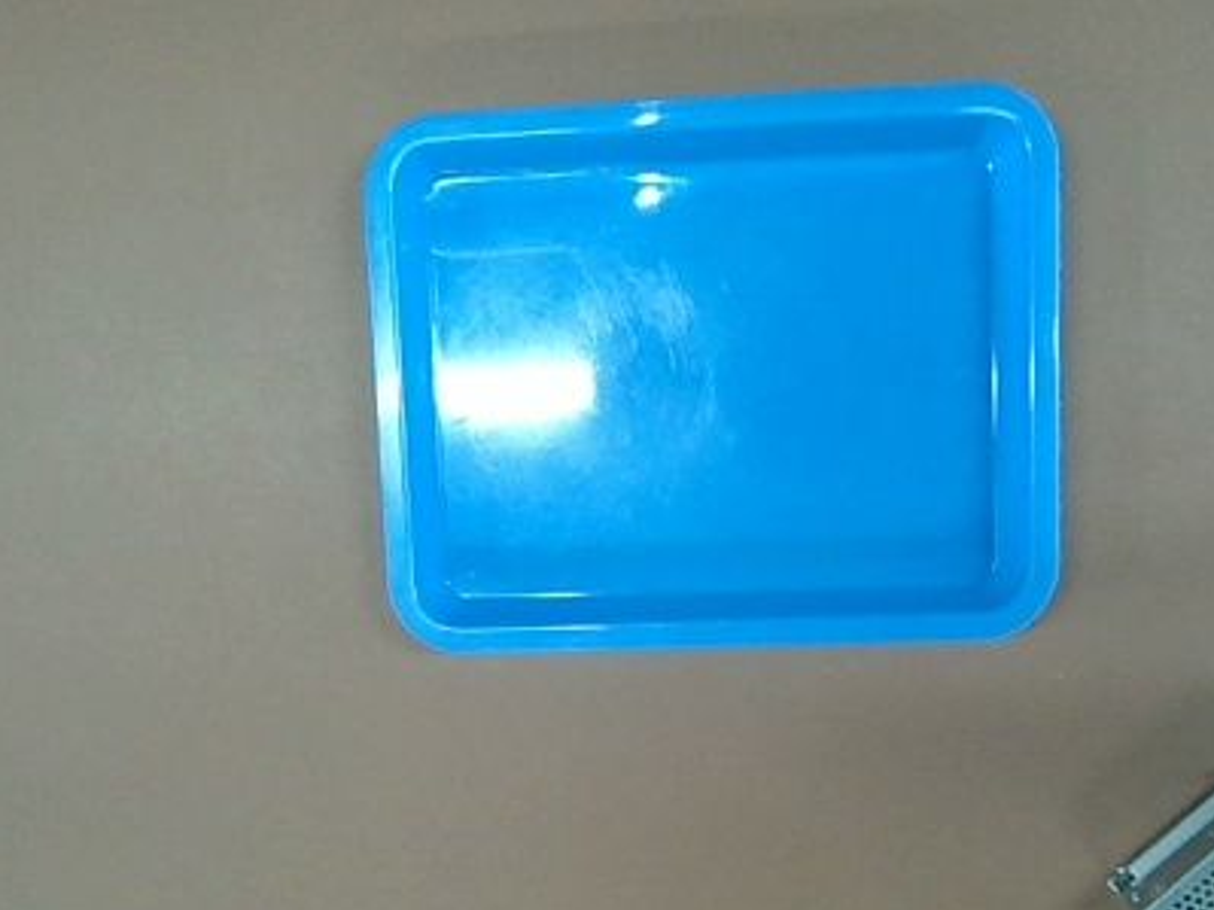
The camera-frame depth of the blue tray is 59.8 cm.
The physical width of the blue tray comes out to 33.2 cm.
